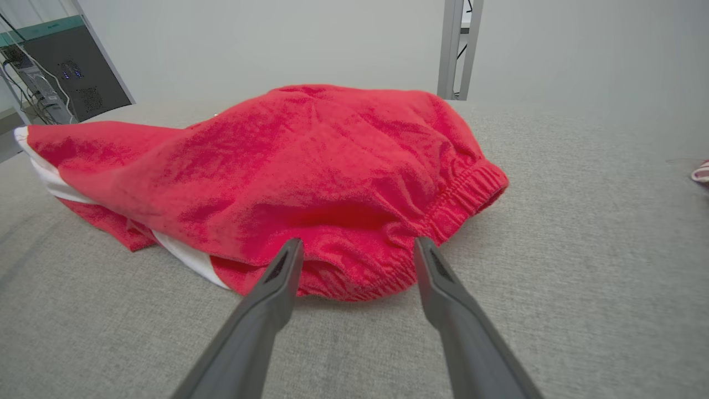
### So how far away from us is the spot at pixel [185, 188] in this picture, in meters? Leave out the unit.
0.142

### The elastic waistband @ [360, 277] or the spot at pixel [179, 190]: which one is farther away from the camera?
spot at pixel [179, 190]

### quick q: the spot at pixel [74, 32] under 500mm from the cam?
Nope

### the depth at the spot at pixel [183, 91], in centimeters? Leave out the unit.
84.1

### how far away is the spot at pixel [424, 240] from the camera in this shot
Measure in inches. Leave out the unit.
3.9

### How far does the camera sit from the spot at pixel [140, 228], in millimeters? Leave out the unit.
185

